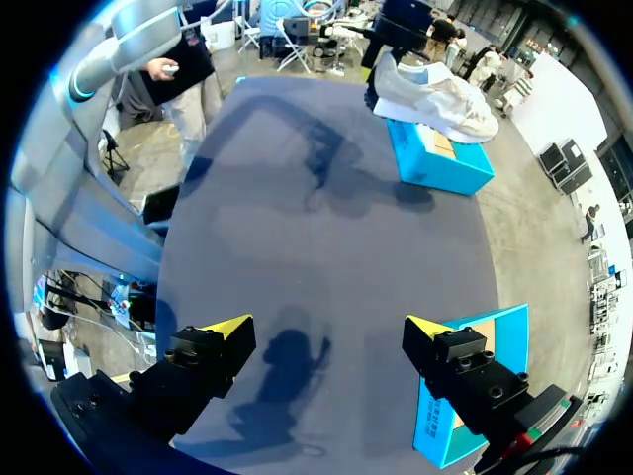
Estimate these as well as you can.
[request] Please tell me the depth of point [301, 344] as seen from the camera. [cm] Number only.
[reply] 39.4
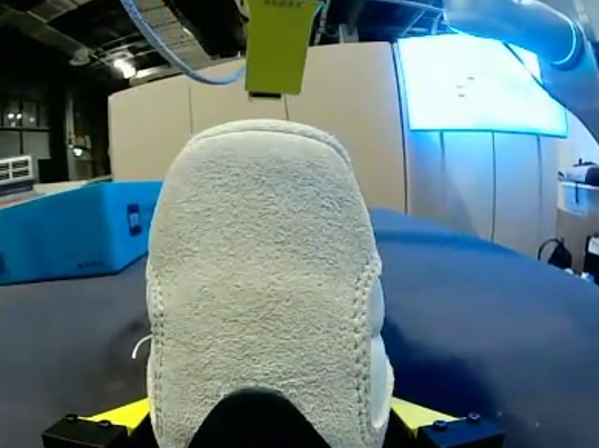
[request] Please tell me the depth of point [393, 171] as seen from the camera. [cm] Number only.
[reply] 223.4
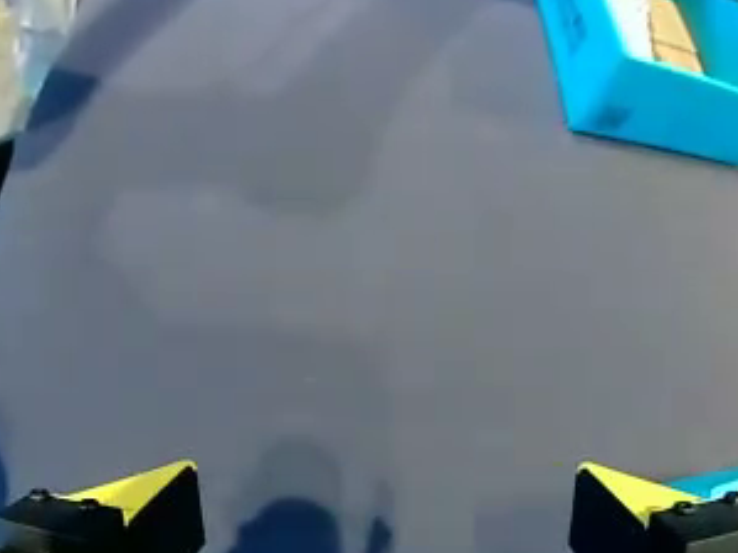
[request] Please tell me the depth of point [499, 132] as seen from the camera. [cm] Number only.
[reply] 55.7
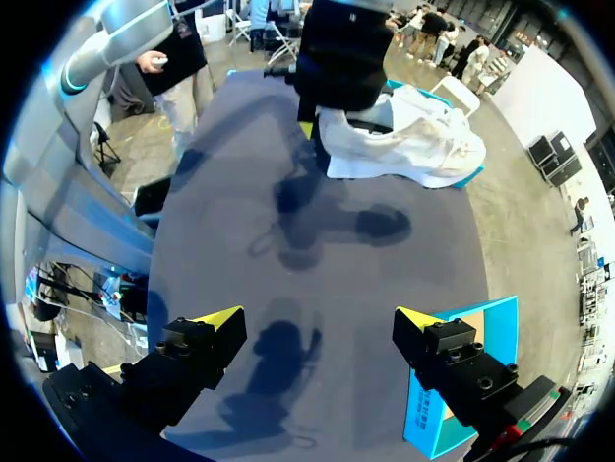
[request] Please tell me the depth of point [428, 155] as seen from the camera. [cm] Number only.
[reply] 22.7
